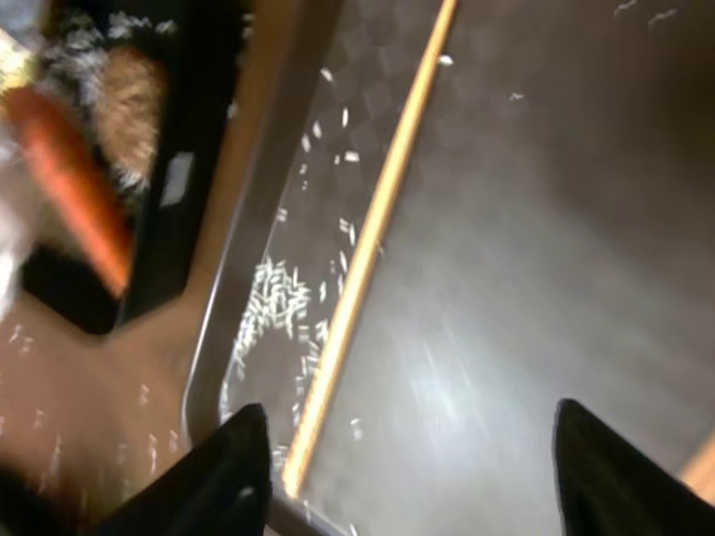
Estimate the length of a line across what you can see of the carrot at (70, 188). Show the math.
Physical size ~ 2.9 cm
Endpoints: (51, 200), (101, 172)
Size in the image = sqrt((101 - 51)**2 + (200 - 172)**2) = 57 px
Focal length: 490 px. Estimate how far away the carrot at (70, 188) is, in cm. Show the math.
Depth = focal length * physical size / size in the image = 490 * 2.9 / 57 = 24.9 cm
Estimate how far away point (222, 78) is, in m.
0.22
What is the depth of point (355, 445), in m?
0.24
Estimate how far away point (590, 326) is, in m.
0.19
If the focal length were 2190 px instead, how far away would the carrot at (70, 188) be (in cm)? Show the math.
Depth = focal length * physical size / size in the image = 2190 * 2.9 / 57 = 111.4 cm
